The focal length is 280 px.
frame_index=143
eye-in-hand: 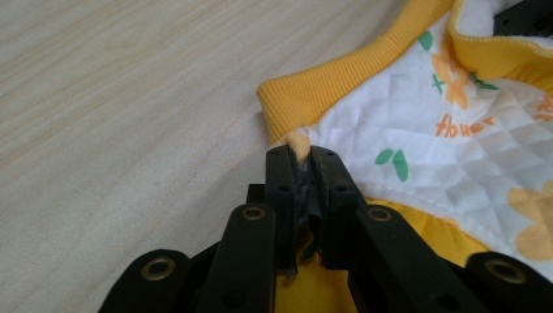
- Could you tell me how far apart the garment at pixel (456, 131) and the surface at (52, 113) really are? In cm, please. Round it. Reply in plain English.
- Straight-line distance, the garment at pixel (456, 131) to the surface at (52, 113): 15 centimetres.
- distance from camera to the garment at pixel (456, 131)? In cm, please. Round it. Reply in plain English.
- The distance from the camera to the garment at pixel (456, 131) comes out to 9 centimetres.
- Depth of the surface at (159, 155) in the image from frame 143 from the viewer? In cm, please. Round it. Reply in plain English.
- The surface at (159, 155) in the image from frame 143 lies at roughly 11 centimetres from the camera.
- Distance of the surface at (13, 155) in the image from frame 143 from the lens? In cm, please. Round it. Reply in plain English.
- The surface at (13, 155) in the image from frame 143 sits 11 centimetres from the camera.
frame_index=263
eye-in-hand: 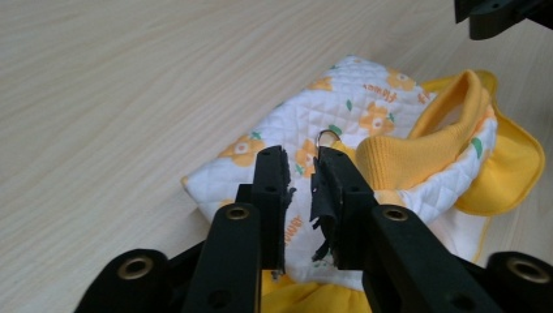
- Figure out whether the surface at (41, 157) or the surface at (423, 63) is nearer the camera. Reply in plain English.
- Of the surface at (423, 63) and the surface at (41, 157), nearest the camera position is the surface at (41, 157).
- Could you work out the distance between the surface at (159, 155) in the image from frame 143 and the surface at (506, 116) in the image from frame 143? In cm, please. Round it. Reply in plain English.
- distance from the surface at (159, 155) in the image from frame 143 to the surface at (506, 116) in the image from frame 143 is roughly 13 centimetres
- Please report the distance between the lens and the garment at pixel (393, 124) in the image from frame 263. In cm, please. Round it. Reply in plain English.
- Seen from the camera, the garment at pixel (393, 124) in the image from frame 263 lies at a depth of 21 centimetres.
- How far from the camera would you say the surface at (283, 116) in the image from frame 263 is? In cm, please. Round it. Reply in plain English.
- From the lens, the surface at (283, 116) in the image from frame 263 is about 19 centimetres away.
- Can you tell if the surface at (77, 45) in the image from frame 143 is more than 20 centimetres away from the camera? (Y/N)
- N
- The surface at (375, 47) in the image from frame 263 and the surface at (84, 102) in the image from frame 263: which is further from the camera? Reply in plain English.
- Comparing the surface at (84, 102) in the image from frame 263 and the surface at (375, 47) in the image from frame 263, the more distant object is the surface at (375, 47) in the image from frame 263.
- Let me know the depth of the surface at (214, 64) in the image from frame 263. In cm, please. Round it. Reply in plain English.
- The camera sees the surface at (214, 64) in the image from frame 263 at a depth of 26 centimetres.
